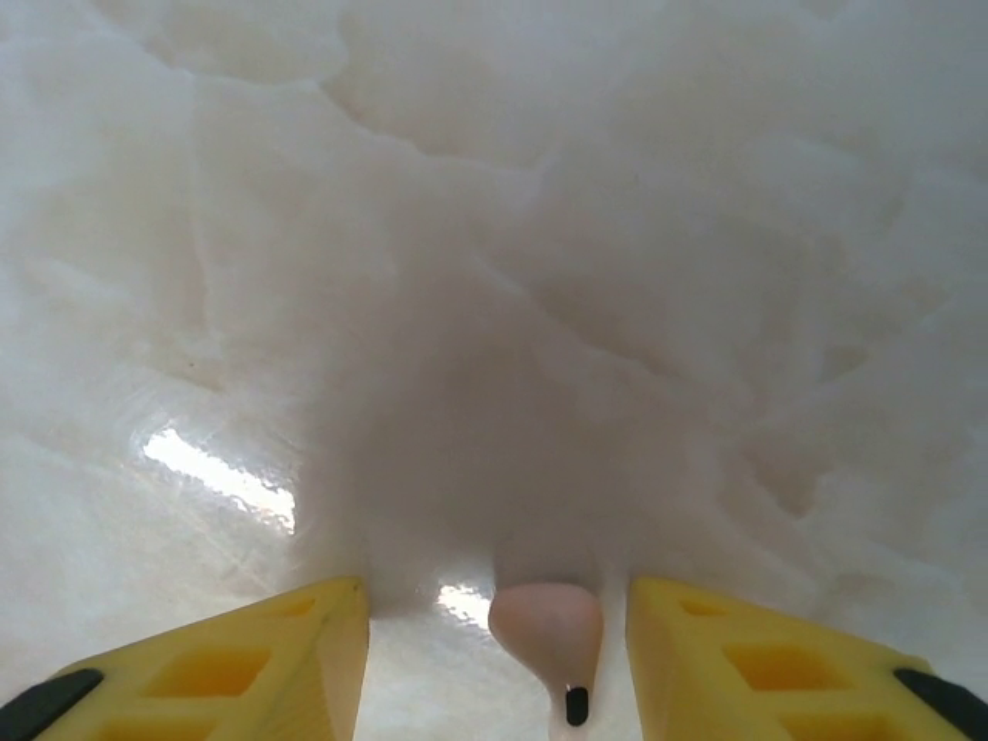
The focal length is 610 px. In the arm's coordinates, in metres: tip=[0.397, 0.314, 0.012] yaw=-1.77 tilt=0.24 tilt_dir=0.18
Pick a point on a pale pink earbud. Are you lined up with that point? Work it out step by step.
Pale pink earbud: at (547, 624)
Where the gripper would land: (498, 606)
Error right in the picture ≈ 0.007 m
Error up in the picture ≈ 0.001 m
Picture right, in the arm's axes = (cos(yaw), sin(yaw)) = (cos(-1.77), sin(-1.77)) = (-0.198, -0.980)
Picture up, in the arm's axes = (-sin(yaw), cos(yaw)) = (0.980, -0.198)
Move = error right × picture right + error up × picture up = 0.007 × (-0.198, -0.980) + 0.001 × (0.980, -0.198) = (0.000, -0.007) m
Target = tip + move = (0.397, 0.314) + (0.000, -0.007) = (0.397, 0.307) m
Distance to move = √(0.000² + (-0.007)²) = 0.007 m
Lined up (within 0.02 m)? 0.007 < 0.02, so yes
